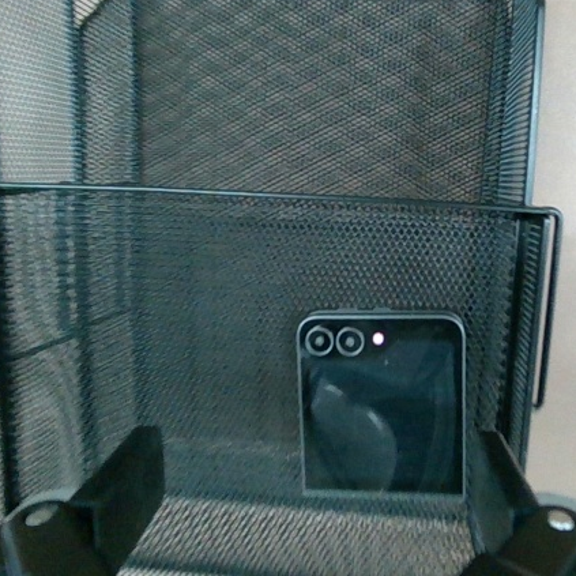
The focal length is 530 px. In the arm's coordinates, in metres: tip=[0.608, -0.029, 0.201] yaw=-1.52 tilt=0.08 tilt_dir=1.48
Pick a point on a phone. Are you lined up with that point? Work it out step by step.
Phone: pixel (383, 372)
Spot straight below the gripper: (342, 375)
Offset right in the picture: about 0.018 m
Offset up in the picture: about 0.002 m
Picture right, in the arm's axes = (cos(yaw), sin(yaw)) = (cos(-1.52), sin(-1.52)) = (0.051, -0.999)
Picture up, in the arm's axes = (-sin(yaw), cos(yaw)) = (0.999, 0.051)
Move = offset right * picture right + offset up * picture up = 0.018 * (0.051, -0.999) + 0.002 * (0.999, 0.051) = (0.003, -0.018) m
New position = tip + move = (0.608, -0.029) + (0.003, -0.018) = (0.611, -0.047) m
Length of the move = sqrt(0.003^2 + (-0.018)^2) = 0.018 m
Lined up (within 0.02 m)? 0.018 < 0.02, so yes
